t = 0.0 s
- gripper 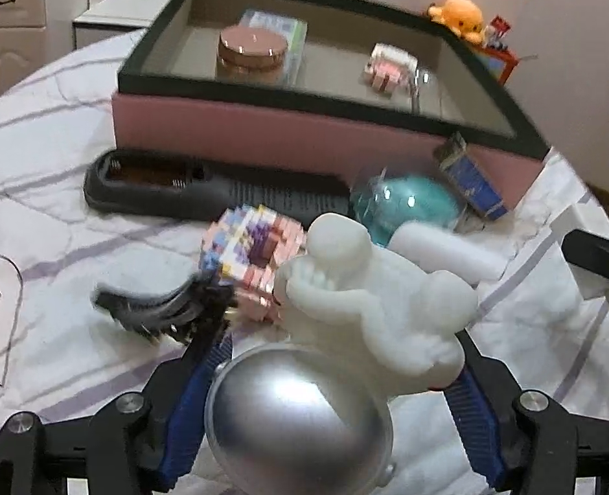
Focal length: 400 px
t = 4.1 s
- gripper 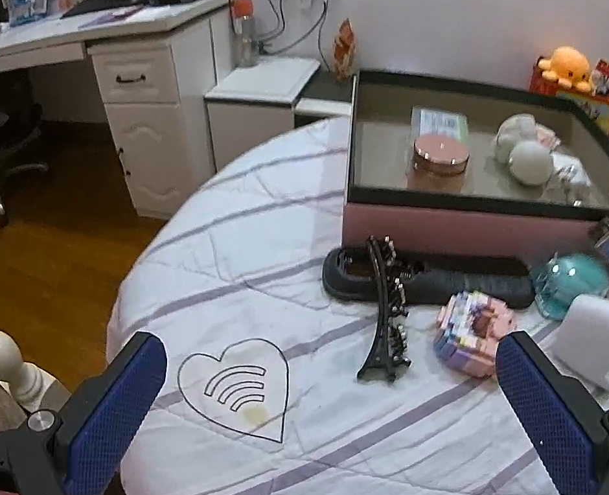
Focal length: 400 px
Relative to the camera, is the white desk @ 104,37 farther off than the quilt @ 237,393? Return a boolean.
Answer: true
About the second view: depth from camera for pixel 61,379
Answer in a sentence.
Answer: Its depth is about 0.959 m.
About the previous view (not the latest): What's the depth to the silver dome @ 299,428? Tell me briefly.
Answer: Depth: 0.082 m.
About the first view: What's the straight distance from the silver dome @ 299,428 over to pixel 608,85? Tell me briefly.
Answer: Roughly 1.988 m.
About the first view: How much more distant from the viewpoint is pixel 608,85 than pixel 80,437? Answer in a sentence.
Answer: Pixel 608,85 is farther by 1.237 m.
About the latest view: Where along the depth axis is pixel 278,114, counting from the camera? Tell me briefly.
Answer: Looks like 1.189 m.
